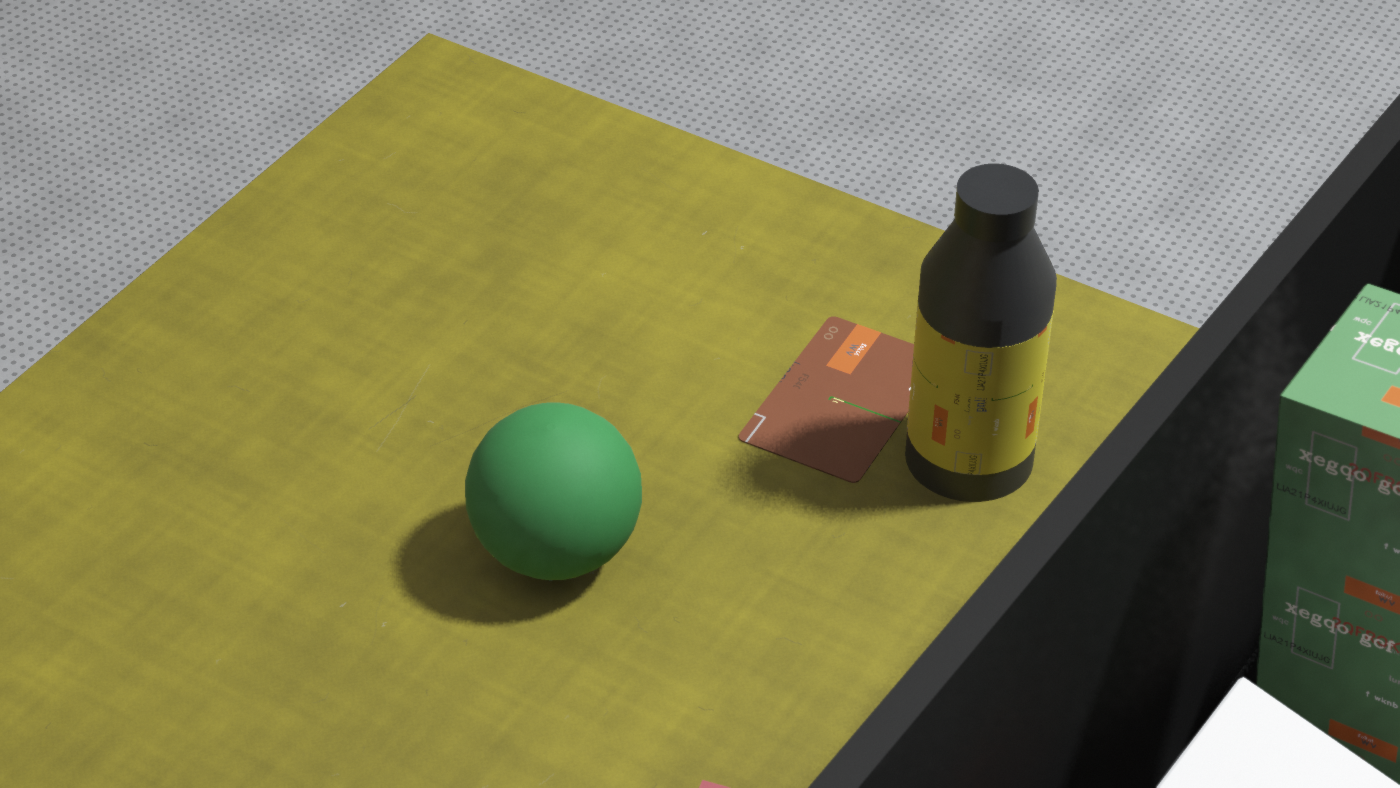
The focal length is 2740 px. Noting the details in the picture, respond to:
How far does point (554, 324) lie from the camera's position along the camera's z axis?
1.15 m

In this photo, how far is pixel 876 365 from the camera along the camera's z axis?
44.60 inches

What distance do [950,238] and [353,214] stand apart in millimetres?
310

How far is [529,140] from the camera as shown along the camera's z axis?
1244mm

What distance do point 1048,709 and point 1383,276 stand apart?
0.766 ft

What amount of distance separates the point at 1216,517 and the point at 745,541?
0.23m

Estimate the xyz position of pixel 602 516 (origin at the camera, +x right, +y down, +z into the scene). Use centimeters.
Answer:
(-3.6, 4.5, 100.5)

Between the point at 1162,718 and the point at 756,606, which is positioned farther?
the point at 756,606

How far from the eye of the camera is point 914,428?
1072 millimetres

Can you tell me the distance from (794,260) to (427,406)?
17.8 cm

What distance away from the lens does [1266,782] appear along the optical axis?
747 mm

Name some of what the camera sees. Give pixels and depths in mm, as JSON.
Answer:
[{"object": "ball", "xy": [553, 491], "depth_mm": 998}]

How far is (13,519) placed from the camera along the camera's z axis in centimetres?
106.4

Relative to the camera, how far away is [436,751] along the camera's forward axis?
0.98 metres

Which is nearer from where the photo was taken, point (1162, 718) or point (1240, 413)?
point (1240, 413)

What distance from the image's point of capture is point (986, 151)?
2.52m

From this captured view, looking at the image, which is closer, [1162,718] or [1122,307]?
[1162,718]

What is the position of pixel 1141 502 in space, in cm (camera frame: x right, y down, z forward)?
(13.0, 3.2, 80.4)
